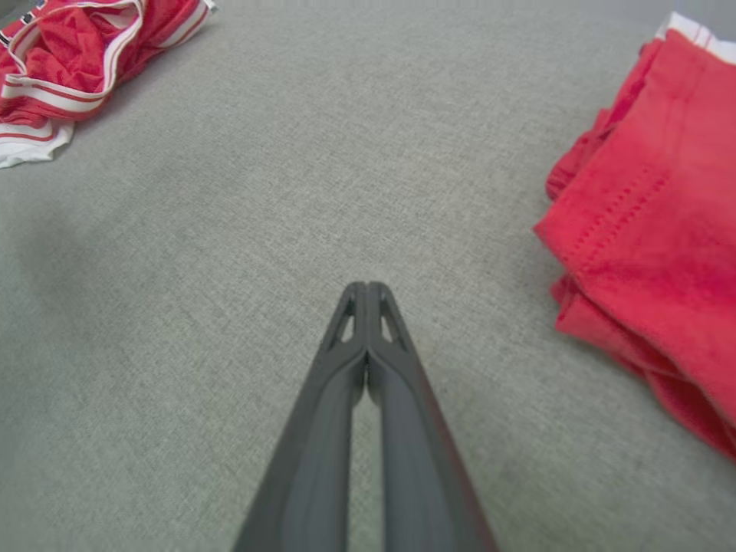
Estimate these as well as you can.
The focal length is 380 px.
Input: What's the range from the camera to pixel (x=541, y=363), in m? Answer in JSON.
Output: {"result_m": 0.136}
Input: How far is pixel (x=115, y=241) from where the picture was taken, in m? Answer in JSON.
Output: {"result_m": 0.218}
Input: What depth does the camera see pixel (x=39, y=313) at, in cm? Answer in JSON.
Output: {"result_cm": 20.8}
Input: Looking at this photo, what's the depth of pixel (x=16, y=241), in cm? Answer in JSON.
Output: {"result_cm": 24.2}
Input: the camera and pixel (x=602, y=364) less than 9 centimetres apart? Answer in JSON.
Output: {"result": false}
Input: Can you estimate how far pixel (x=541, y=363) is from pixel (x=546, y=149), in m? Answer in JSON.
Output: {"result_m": 0.109}
